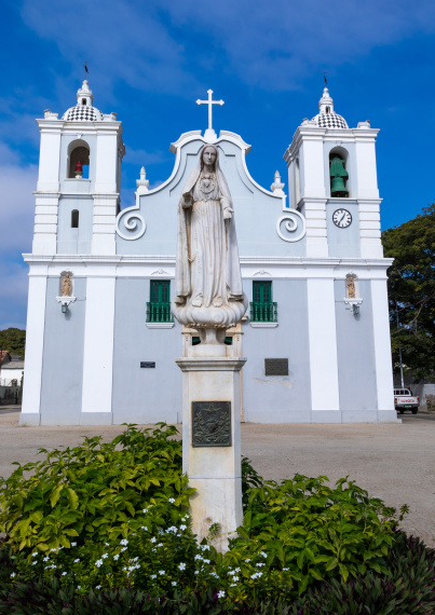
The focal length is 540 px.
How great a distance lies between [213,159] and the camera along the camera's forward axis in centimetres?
455

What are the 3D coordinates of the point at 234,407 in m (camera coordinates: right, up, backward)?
(0.13, -0.74, -4.02)

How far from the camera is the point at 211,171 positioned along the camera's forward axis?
4.61 meters

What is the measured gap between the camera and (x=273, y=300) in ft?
57.9

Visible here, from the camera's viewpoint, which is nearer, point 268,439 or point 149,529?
point 149,529

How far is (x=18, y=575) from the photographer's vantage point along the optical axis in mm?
3416

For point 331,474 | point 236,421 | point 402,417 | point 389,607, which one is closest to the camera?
point 389,607

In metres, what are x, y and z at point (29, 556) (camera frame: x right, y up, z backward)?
(-1.21, -1.60, -3.42)

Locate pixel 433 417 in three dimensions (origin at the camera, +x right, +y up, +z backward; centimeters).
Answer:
(966, -490, -2436)

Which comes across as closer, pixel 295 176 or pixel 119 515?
pixel 119 515

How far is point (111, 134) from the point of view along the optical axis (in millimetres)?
18271

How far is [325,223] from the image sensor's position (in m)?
18.4

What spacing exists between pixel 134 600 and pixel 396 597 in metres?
1.55

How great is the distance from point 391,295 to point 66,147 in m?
21.7

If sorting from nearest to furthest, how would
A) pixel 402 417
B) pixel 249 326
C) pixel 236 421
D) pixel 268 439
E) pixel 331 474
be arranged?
pixel 236 421, pixel 331 474, pixel 268 439, pixel 249 326, pixel 402 417

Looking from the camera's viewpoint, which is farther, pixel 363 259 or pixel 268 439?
pixel 363 259

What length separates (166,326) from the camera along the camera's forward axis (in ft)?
56.0

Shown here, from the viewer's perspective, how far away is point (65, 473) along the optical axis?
411cm

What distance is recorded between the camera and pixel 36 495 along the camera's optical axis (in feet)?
12.6

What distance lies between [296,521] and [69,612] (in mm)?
1566

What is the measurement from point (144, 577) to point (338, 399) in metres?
14.6

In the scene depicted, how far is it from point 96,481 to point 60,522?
53cm

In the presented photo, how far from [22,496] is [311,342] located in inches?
565
